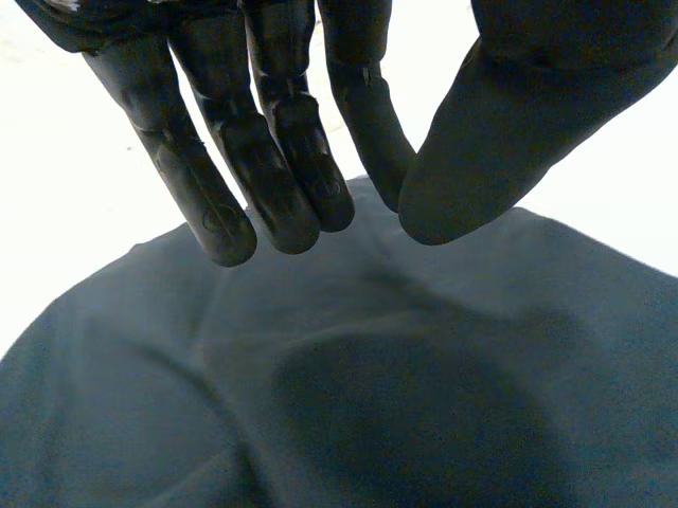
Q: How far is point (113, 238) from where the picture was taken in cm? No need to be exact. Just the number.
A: 61
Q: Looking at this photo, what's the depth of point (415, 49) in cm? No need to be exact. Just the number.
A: 72
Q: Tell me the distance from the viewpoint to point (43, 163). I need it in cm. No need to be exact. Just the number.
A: 59
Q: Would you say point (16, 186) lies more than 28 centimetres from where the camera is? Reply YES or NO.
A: YES
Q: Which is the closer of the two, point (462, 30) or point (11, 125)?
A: point (11, 125)
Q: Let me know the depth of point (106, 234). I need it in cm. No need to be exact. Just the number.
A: 63
